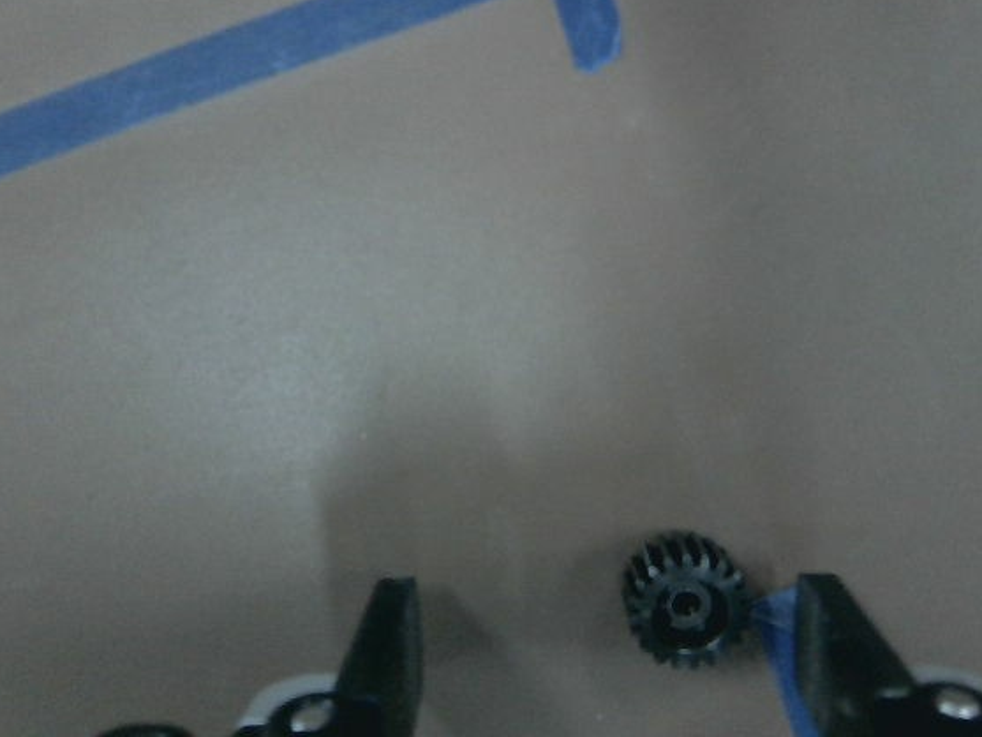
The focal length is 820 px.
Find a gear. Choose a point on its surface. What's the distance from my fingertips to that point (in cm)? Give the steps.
Where the fingertips would meet: pixel (604, 610), depth ≈ 16.0 cm
Gear: pixel (686, 600), depth ≈ 15.0 cm
Ahead = object depth - fingertip depth = 15.0 - 16.0 = -1.0 cm
Right of the fingertips ≈ 1.4 cm
Down from the fingertips ≈ -0.5 cm
Total distance = √(ahead² + right² + down²) = √((-1.0)² + 1.4² + (-0.5)²) = 1.8 cm
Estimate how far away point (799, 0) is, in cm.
14.2
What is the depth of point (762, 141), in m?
0.145
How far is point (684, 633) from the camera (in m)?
0.150
